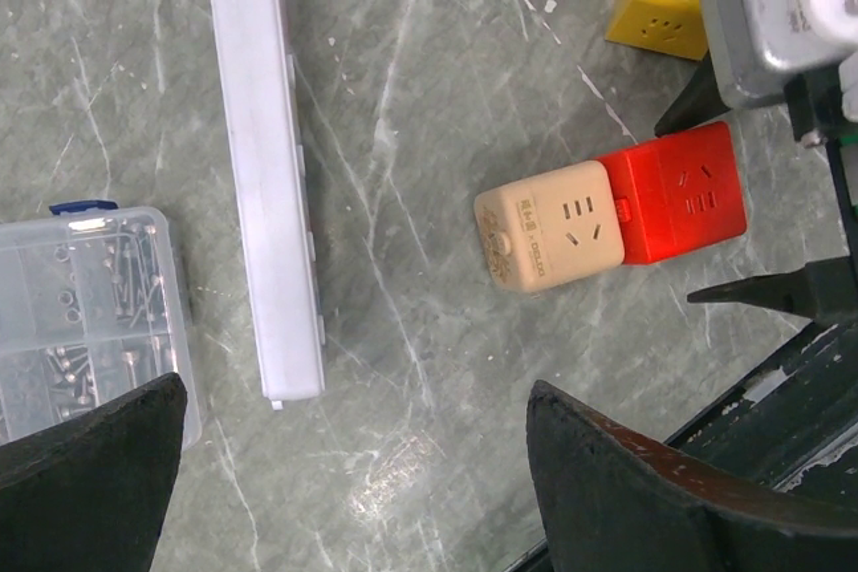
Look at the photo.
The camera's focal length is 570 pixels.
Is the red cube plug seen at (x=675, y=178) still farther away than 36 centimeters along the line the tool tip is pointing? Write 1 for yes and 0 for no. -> 0
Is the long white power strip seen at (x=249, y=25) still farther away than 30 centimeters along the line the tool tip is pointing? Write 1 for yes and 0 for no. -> 0
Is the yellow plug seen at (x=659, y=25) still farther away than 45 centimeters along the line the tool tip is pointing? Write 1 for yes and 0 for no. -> 0
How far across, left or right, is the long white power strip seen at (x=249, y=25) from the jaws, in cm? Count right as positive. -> -5.3
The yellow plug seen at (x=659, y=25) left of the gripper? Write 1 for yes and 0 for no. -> 0
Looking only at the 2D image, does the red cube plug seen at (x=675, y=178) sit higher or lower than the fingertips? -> higher
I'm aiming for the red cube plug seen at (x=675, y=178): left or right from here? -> right
